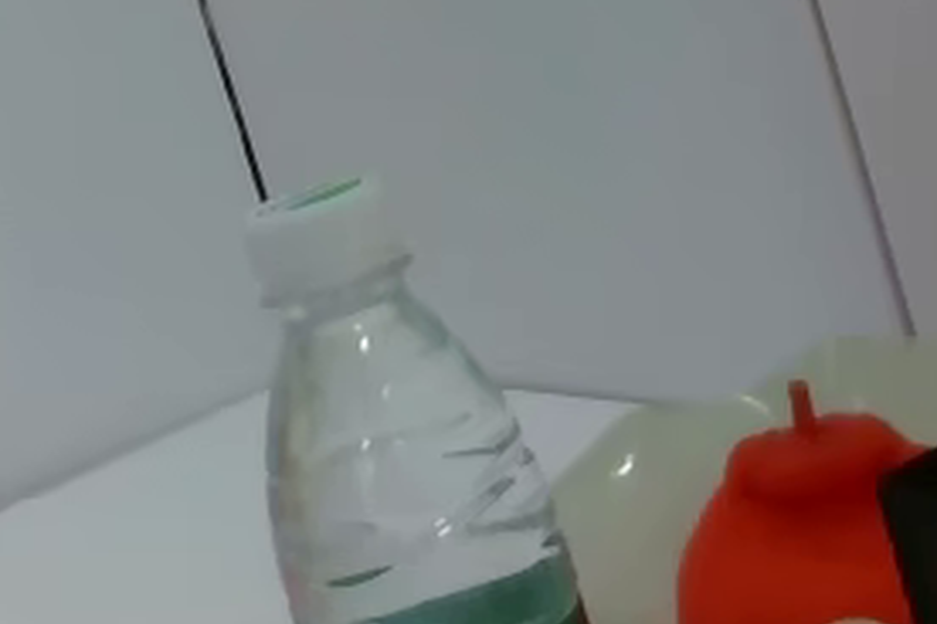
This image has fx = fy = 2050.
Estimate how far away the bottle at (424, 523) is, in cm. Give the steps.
True size ≈ 5.8 cm
Edge pixels: (280, 566), (547, 488)
Apparent size = √((547 − 280)² + (566 − 488)²) = 278 px
Distance = focal length × true size / apparent size = 2050 × 5.8 / 278 = 42.8 cm
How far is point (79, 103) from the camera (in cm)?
98.6
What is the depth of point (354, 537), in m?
0.42
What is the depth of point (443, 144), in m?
0.88
